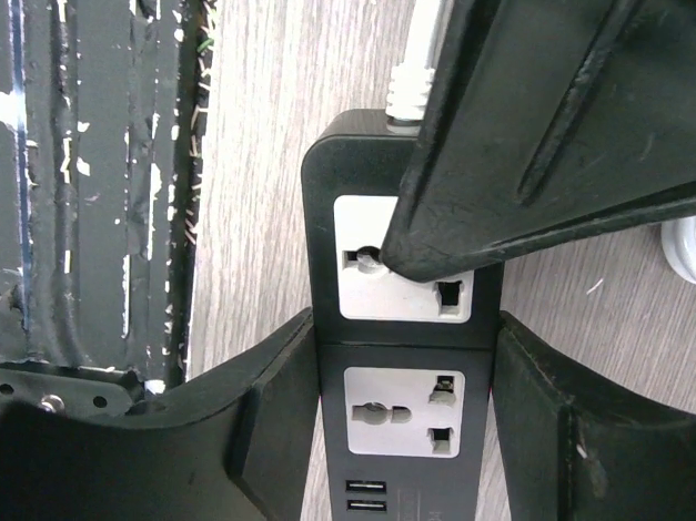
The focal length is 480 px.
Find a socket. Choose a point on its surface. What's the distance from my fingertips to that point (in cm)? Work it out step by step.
Where the fingertips would meet: at (404, 319), depth ≈ 14.9 cm
Socket: at (402, 401), depth ≈ 13.4 cm
Forward = object depth − fingertip depth = 13.4 − 14.9 = -1.5 cm
Right of the fingertips ≈ 0.0 cm
Down from the fingertips ≈ 2.1 cm
Distance = √(forward² + right² + down²) = √((-1.5)² + 0.0² + 2.1²) = 2.6 cm
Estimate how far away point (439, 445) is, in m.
0.14
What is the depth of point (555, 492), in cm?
7.8
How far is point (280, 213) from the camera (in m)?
0.20
